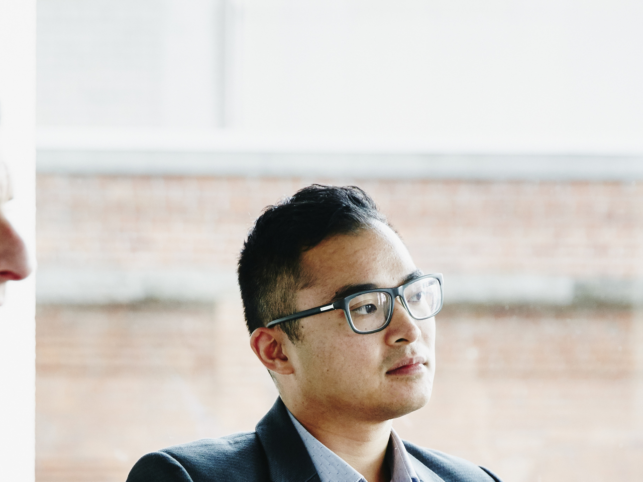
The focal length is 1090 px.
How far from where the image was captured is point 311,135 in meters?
4.69

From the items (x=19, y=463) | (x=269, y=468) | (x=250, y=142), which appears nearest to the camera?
(x=269, y=468)

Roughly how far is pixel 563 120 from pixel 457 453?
175 cm

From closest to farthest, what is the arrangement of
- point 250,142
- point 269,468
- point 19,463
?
point 269,468 < point 19,463 < point 250,142

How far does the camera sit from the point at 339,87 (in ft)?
17.5

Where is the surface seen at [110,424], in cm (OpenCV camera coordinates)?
(-92, 80, 479)

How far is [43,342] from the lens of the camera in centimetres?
485

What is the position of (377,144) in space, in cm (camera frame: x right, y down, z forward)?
(24, -41, 462)

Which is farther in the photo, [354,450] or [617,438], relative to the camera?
[617,438]

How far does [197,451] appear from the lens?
4.41 feet

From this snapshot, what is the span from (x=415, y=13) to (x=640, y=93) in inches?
46.1

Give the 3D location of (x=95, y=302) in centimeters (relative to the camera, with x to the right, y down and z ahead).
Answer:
(-100, 27, 485)

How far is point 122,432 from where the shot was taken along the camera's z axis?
479cm

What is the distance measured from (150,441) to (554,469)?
5.89 feet

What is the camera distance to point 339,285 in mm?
1363

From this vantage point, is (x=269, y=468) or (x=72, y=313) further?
(x=72, y=313)

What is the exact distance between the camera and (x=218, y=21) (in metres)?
5.42

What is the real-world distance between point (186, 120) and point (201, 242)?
3.00 ft

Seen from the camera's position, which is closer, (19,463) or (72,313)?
(19,463)

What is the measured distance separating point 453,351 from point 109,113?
6.95ft

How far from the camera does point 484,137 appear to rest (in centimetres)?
473

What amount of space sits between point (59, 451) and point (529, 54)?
2904 mm

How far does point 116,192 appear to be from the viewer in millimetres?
4790
